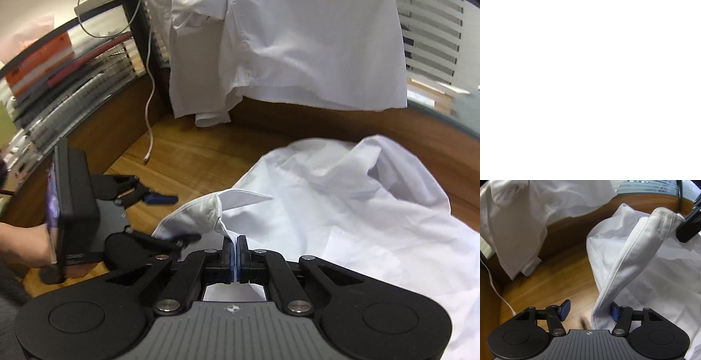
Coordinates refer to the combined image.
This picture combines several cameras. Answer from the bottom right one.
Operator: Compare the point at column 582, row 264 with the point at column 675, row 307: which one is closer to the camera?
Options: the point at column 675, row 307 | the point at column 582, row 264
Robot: the point at column 675, row 307
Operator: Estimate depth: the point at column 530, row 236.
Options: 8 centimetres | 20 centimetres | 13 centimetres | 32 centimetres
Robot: 20 centimetres
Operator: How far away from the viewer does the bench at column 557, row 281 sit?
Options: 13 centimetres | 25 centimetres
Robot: 25 centimetres
